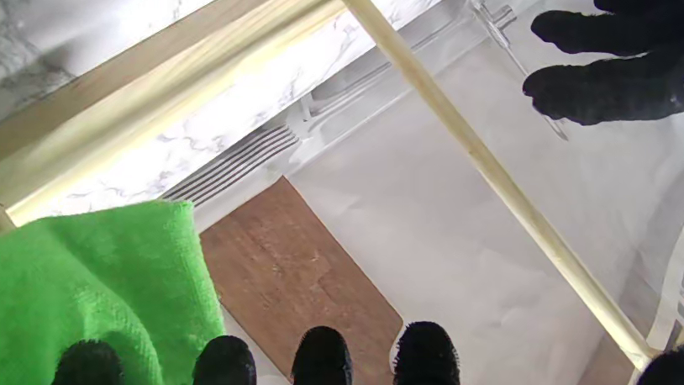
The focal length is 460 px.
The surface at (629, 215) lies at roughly 83.7 cm from the camera.
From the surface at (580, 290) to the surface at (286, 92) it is 33.9 cm.
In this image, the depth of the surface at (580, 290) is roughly 32.9 cm.
